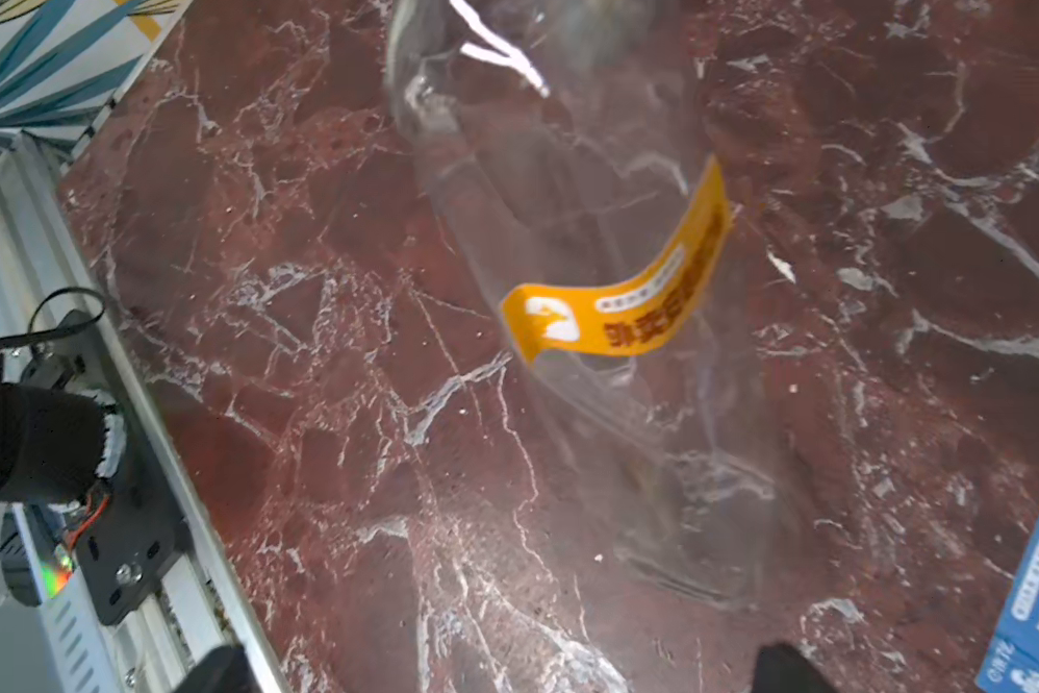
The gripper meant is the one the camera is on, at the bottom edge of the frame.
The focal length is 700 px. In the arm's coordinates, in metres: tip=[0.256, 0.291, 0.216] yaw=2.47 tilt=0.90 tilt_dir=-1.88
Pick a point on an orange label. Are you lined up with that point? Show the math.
Orange label: at (621, 319)
Going straight down, the gripper lands at: (717, 610)
Offset right in the picture ≈ 0.006 m (as if seen from straight overhead; perspective puts the point's pixel left of the landing spot)
Offset up in the picture ≈ 0.063 m
Picture right, in the arm's axes = (cos(yaw), sin(yaw)) = (cos(2.47), sin(2.47)) = (-0.783, 0.622)
Picture up, in the arm's axes = (-sin(yaw), cos(yaw)) = (-0.622, -0.783)
Move = offset right × picture right + offset up × picture up = 0.006 × (-0.783, 0.622) + 0.063 × (-0.622, -0.783) = (-0.044, -0.046) m
Target = tip + move = (0.256, 0.291) + (-0.044, -0.046) = (0.212, 0.245) m
Length of the move = √((-0.044)² + (-0.046)²) = 0.064 m
Lined up (within 0.02 m)? 0.064 ≥ 0.02, so no
